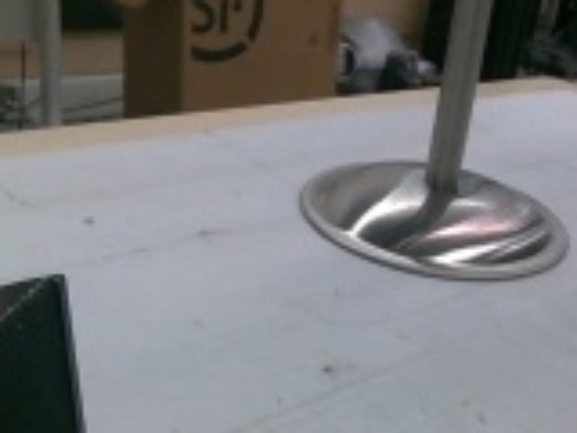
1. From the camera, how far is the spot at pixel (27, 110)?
90.8 inches
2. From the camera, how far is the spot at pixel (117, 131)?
20.3 inches
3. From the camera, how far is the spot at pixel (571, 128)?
25.8 inches
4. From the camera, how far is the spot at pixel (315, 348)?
12.1 inches
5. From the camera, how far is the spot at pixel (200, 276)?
13.9 inches
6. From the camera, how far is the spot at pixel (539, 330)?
13.3 inches
